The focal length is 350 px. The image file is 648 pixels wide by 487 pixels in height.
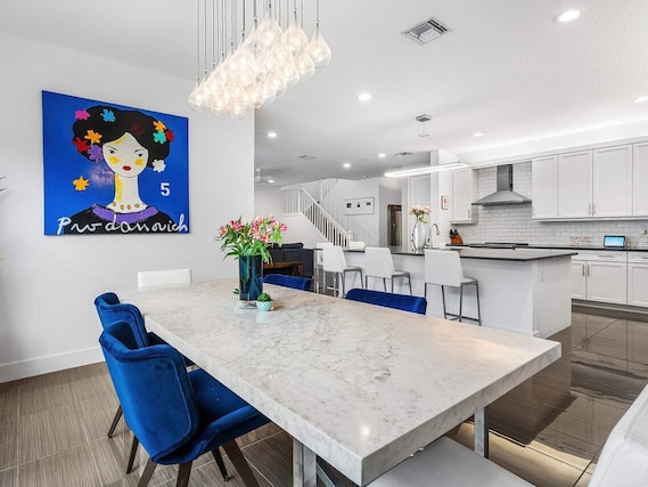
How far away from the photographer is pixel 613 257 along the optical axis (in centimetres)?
530

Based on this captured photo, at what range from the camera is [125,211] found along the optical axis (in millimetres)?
3286

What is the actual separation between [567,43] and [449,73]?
0.96 m

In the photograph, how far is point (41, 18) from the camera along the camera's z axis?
255cm

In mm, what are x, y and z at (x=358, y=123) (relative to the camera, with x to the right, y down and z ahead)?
(492, -1756, 5205)

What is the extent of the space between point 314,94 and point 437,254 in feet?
7.57

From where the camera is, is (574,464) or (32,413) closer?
(574,464)

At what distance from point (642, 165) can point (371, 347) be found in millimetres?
6081

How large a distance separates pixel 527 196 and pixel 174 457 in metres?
7.05

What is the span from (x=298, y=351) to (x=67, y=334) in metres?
2.94

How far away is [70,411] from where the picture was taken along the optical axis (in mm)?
2337

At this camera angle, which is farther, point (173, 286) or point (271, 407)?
point (173, 286)

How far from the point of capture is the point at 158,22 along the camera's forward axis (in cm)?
262

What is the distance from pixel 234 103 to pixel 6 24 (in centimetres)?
196

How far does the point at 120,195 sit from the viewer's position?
3.25 metres

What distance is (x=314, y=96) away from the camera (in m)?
4.15

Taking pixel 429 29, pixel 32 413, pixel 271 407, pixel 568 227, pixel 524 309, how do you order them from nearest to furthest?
pixel 271 407
pixel 32 413
pixel 429 29
pixel 524 309
pixel 568 227

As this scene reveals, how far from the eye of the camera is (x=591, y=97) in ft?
14.2

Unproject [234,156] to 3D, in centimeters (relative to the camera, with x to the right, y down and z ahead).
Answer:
(-105, -100, 403)

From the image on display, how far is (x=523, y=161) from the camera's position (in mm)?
6340

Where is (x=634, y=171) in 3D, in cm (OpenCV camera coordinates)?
(447, -103, 527)

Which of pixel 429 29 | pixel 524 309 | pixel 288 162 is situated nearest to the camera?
pixel 429 29

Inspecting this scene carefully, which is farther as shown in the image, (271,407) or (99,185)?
(99,185)
